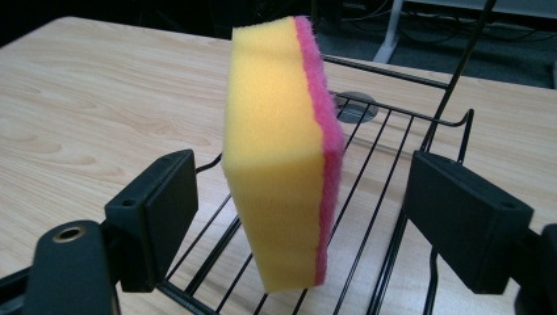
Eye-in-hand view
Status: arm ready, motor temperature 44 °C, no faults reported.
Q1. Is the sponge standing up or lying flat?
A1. Standing up

Q2. For this photo, is the point at 258,229 or the point at 515,116 closer to the camera? Answer in a sentence.
A2. The point at 258,229 and the point at 515,116 differ in depth, and the closer of them is the point at 258,229.

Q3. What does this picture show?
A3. A yellow and pink sponge stands on a black wire rack on a wooden-looking table, between two dark gripper fingers.

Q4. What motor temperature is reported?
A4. 44 °C

Q5. How far does the point at 128,243 lie from the point of view of this shot? Answer in a sentence.
A5. The distance from the camera to the point at 128,243 comes out to 6.7 centimetres.

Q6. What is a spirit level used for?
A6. A spirit level is used to check whether a surface is perfectly horizontal or vertical.

Q7. depth of the upright yellow sponge at 283,151
Answer in a sentence.
A7. From the viewpoint of this photo, the upright yellow sponge at 283,151 is 6.7 centimetres away.

Q8. What depth would a depth sensor at the camera report for the point at 355,259? Answer in a sentence.
A8. The photo places the point at 355,259 at a depth of 19.0 centimetres.

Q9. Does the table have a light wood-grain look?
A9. Yes, the table has a light wood-grain surface.

